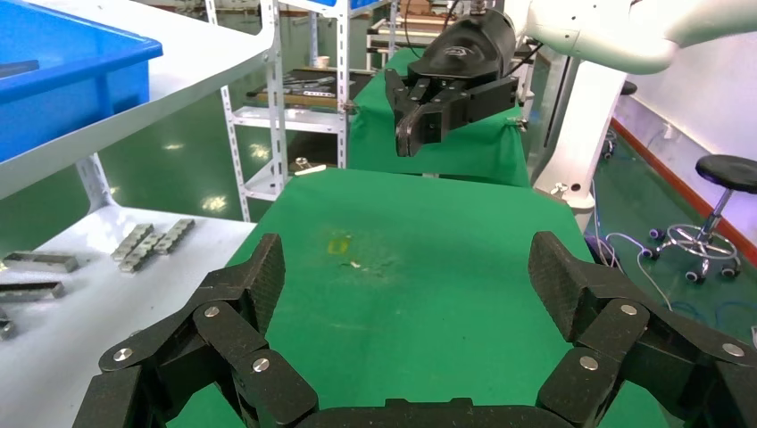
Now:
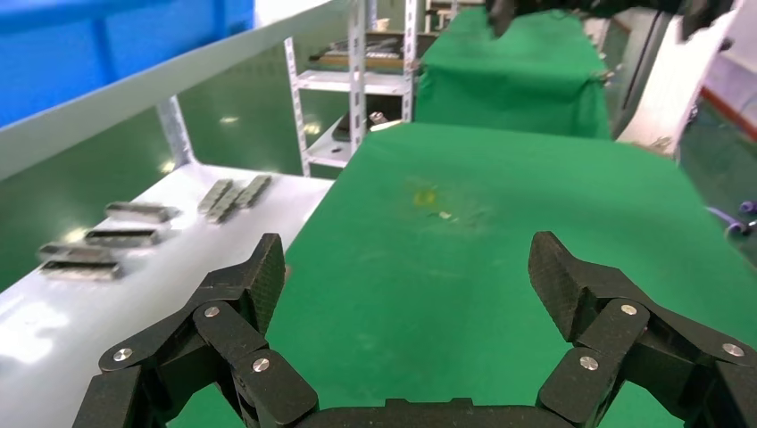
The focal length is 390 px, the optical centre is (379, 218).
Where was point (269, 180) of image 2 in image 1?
[192, 224]
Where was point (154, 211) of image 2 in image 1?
[61, 261]
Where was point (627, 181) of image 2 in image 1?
[526, 227]
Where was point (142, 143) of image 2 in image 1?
[69, 172]
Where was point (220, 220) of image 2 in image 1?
[135, 269]
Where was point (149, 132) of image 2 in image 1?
hidden
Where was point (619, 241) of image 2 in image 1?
[512, 287]
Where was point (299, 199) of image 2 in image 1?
[222, 244]
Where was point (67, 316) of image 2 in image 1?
out of view
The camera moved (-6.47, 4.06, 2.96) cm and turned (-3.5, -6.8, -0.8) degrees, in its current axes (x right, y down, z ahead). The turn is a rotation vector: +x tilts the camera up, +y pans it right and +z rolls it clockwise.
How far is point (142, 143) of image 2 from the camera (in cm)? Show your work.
Same point in image 1: (69, 172)
Lens distortion: small
Corrected for the turn = (69, 172) rotated by (3.5, 6.8, 0.8) degrees = (137, 149)
Parallax in y = 149 - 143 = 6 px, too small to triangulate
Depth ≈ 276.8 cm
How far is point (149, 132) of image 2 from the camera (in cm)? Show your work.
Same point in image 1: hidden, so can't triangulate
Depth ≈ 288.4 cm
